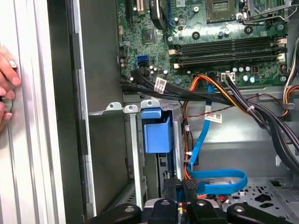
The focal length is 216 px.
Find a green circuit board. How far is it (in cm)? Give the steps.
Position in the image: (210, 21)
Endpoints: (118, 30), (286, 30)
Apparent span = 286 - 118 = 168 px
True span: about 24.6 cm
Depth = focal length * true span / apparent span = 216 * 24.6 / 168 = 31.6 cm
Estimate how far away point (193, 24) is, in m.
0.322
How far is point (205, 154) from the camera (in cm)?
34.5
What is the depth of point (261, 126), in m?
0.264
